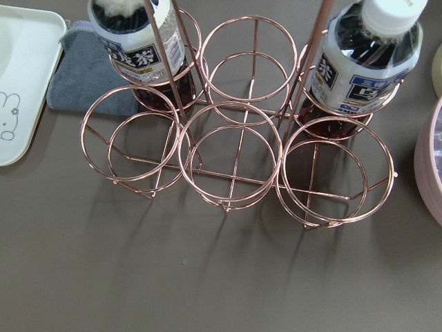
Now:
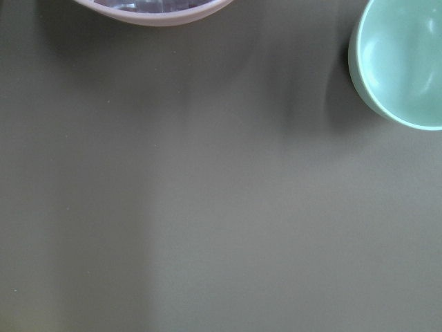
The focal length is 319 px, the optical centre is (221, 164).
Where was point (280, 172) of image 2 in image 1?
out of view
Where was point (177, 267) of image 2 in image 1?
out of view
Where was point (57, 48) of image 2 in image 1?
[390, 262]
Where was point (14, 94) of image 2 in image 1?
[353, 300]
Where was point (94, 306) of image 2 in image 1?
out of view
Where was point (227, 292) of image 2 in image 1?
out of view
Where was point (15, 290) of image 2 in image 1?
out of view
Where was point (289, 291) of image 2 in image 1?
out of view
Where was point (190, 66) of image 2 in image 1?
out of view
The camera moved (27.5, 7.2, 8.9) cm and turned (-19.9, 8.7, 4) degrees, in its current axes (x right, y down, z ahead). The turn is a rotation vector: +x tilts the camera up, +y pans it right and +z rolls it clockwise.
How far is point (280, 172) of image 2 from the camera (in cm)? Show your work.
Match in image 1: out of view, so can't triangulate
Depth ≈ 31.5 cm
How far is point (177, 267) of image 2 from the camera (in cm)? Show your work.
Match in image 1: out of view, so can't triangulate
Depth ≈ 31.6 cm
